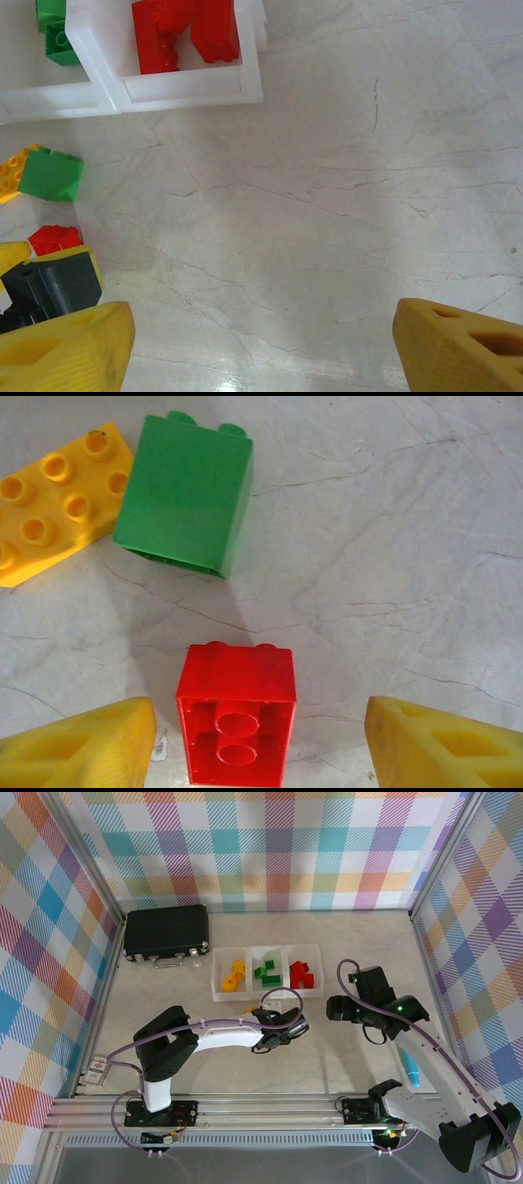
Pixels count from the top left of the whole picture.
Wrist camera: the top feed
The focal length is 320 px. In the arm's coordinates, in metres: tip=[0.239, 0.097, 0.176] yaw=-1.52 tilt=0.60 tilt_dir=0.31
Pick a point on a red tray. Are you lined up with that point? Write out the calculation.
Red tray: pixel (188, 88)
Going straight down, the gripper lands at: (298, 265)
Offset right in the image ≈ -0.076 m
Offset up in the image ≈ 0.134 m
Image right, in the arm's axes = (cos(yaw), sin(yaw)) = (cos(-1.52), sin(-1.52)) = (0.051, -0.999)
Image up, in the arm's axes = (-sin(yaw), cos(yaw)) = (0.999, 0.051)
Move = offset right × image right + offset up × image up = -0.076 × (0.051, -0.999) + 0.134 × (0.999, 0.051) = (0.130, 0.083) m
New position = tip + move = (0.239, 0.097) + (0.130, 0.083) = (0.369, 0.180) m
Distance to move = √(0.130² + 0.083²) = 0.154 m
Lined up (within 0.02 m)? 0.154 ≥ 0.02, so no
